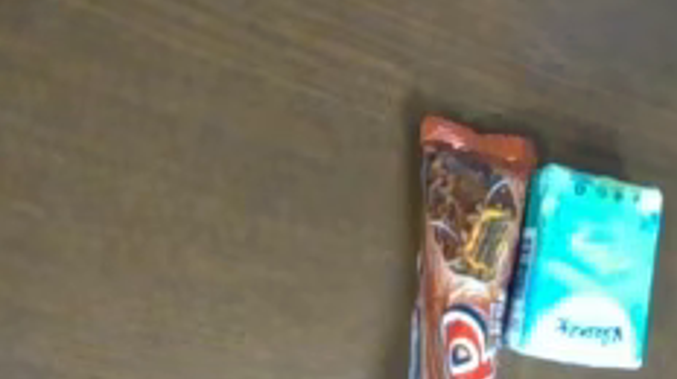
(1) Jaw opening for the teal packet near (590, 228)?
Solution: 5.3 centimeters
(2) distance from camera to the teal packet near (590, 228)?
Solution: 37.8 centimeters
